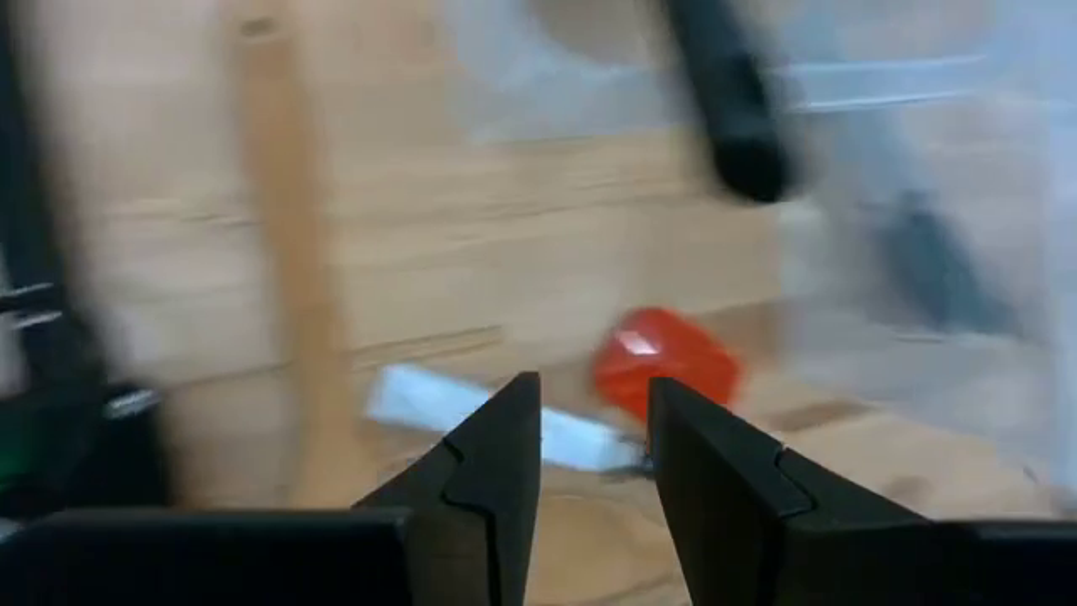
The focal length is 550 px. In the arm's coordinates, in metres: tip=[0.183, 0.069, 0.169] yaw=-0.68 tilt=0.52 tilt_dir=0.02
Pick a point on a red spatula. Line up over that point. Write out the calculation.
Red spatula: at (665, 361)
Where the gripper would land: (424, 338)
Gap right in the picture ≈ 0.140 m
Gap up in the picture ≈ -0.018 m
Picture right, in the arm's axes = (cos(yaw), sin(yaw)) = (cos(-0.68), sin(-0.68)) = (0.778, -0.629)
Picture up, in the arm's axes = (-sin(yaw), cos(yaw)) = (0.629, 0.778)
Move = gap right × picture right + gap up × picture up = 0.140 × (0.778, -0.629) + (-0.018) × (0.629, 0.778) = (0.098, -0.102) m
Goal = tip + move = (0.183, 0.069) + (0.098, -0.102) = (0.281, -0.033) m
Length of the move = √(0.098² + (-0.102)²) = 0.141 m
Already lined up (within 0.02 m)? 0.141 ≥ 0.02, so no
